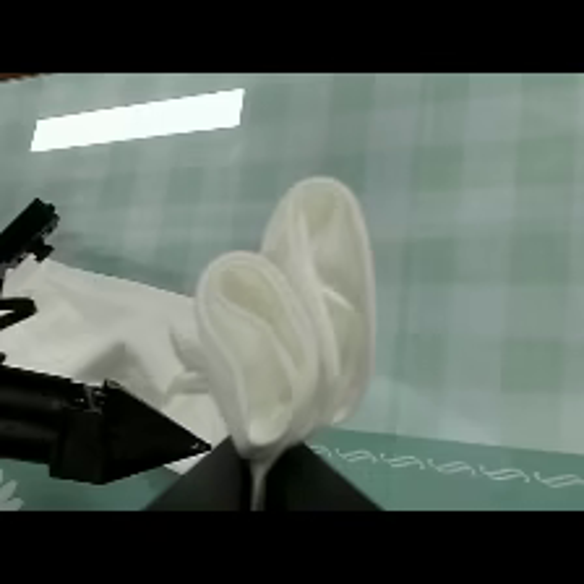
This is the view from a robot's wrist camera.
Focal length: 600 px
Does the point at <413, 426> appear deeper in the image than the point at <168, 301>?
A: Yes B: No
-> B
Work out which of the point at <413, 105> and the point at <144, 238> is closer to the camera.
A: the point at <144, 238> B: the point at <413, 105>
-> B
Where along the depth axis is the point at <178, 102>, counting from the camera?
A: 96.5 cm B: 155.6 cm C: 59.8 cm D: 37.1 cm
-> C
